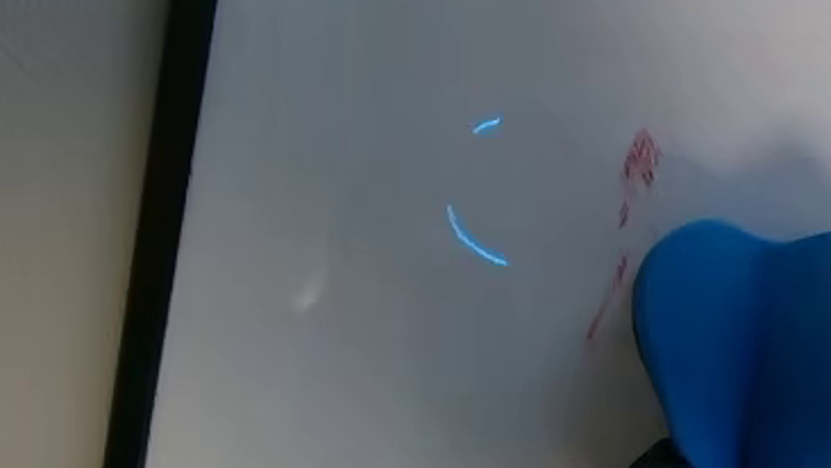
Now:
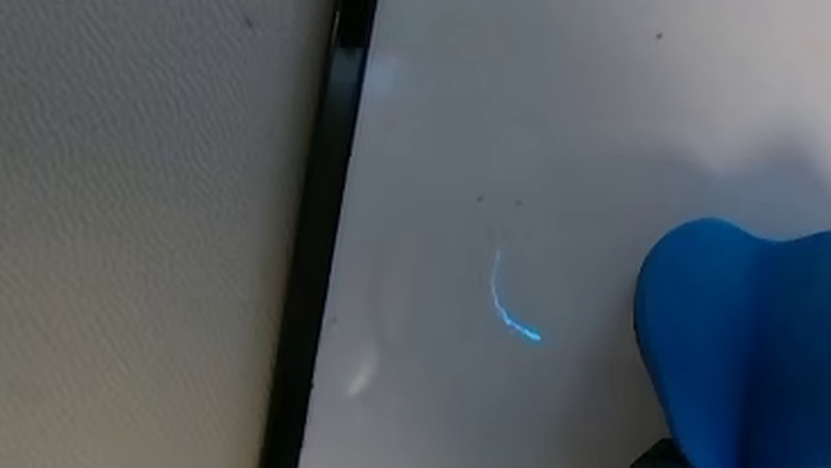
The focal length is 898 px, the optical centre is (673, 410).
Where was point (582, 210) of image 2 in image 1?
out of view
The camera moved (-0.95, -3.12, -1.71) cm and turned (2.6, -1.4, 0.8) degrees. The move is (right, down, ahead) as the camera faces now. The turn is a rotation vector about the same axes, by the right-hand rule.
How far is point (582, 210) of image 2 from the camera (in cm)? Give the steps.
In image 1: out of view, so can't triangulate
Depth by eye ≈ 14.0 cm
